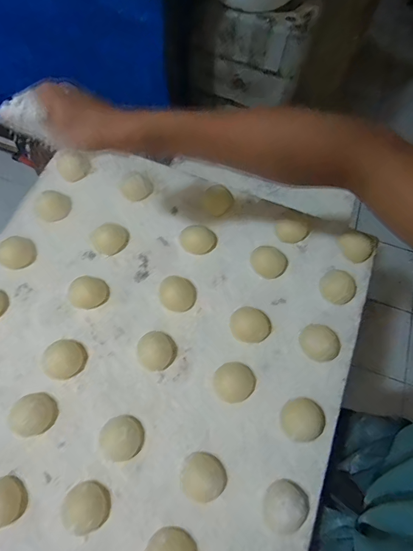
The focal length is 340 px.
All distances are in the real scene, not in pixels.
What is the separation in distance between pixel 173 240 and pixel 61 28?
0.614 m

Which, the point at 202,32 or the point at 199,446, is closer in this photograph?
the point at 199,446

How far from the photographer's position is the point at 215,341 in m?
0.490

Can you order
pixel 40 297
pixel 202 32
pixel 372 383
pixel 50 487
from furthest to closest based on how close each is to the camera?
1. pixel 372 383
2. pixel 202 32
3. pixel 40 297
4. pixel 50 487

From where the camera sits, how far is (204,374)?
0.474m

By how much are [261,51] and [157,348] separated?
2.243 feet

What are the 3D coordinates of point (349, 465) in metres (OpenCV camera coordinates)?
(0.208, 0.274, 0.499)

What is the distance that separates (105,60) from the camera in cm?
79.9

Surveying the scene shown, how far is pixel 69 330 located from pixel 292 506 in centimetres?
36.4

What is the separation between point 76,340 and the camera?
0.491 metres

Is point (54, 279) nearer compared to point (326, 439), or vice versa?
point (326, 439)

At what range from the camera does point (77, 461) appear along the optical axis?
439 millimetres

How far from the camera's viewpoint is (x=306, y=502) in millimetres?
414

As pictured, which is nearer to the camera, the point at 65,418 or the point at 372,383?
the point at 65,418

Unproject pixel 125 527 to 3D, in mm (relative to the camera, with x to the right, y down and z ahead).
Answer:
(-95, 297, 414)

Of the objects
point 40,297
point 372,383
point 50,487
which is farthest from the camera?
point 372,383

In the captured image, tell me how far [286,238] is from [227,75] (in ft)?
1.728

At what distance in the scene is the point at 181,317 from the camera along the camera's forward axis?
0.503 metres

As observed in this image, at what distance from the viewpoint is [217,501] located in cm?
42.4

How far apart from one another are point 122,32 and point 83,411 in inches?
30.31

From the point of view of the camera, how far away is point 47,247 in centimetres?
54.4

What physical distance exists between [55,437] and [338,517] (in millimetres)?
378

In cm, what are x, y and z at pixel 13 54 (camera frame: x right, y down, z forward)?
(-46.3, -53.0, 80.1)
